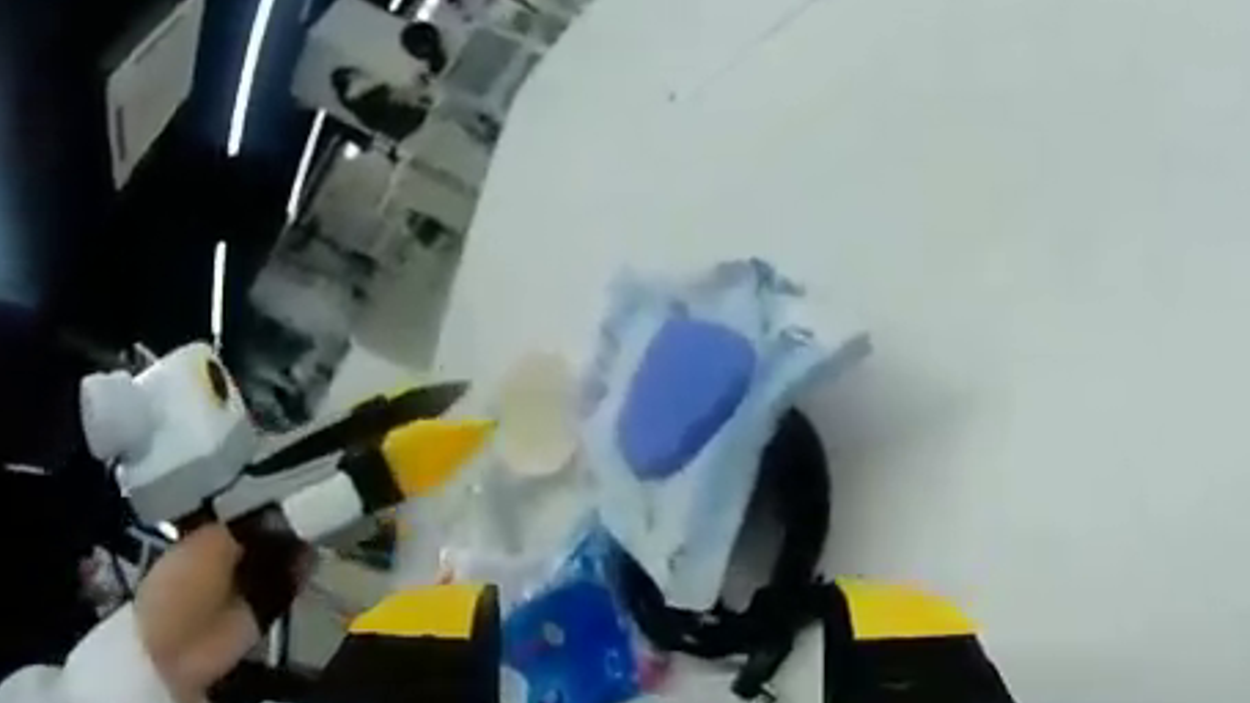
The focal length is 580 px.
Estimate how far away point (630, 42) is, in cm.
62.6
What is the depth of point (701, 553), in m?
0.169
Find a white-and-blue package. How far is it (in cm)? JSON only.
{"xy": [679, 520], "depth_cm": 19.6}
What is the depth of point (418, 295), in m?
4.875
